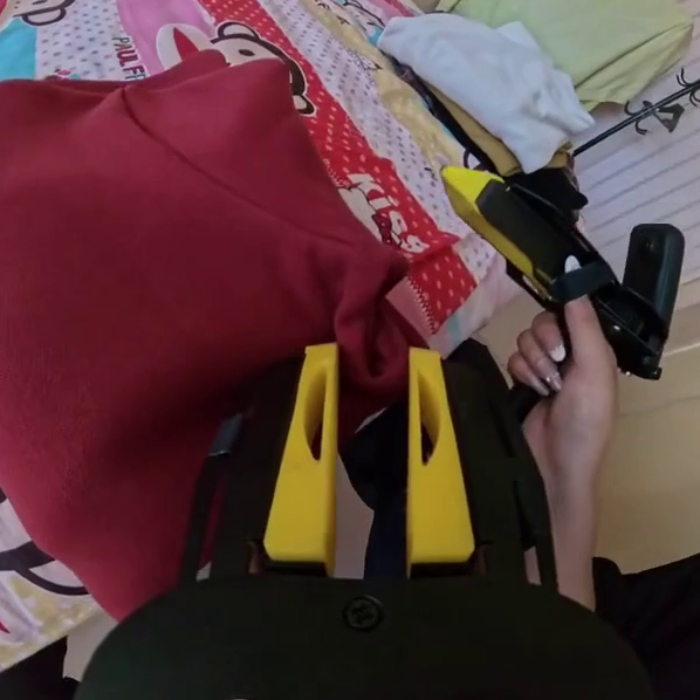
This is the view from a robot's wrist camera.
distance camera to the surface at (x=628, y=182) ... 1425 millimeters
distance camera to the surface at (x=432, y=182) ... 395 millimeters
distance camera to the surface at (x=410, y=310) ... 290 millimeters
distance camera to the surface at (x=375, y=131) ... 371 millimeters
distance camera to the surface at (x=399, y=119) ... 417 millimeters
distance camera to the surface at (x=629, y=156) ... 1322 millimeters
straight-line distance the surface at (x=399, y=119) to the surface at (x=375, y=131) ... 87 millimeters
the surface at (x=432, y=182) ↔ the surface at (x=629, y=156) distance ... 2048 millimeters
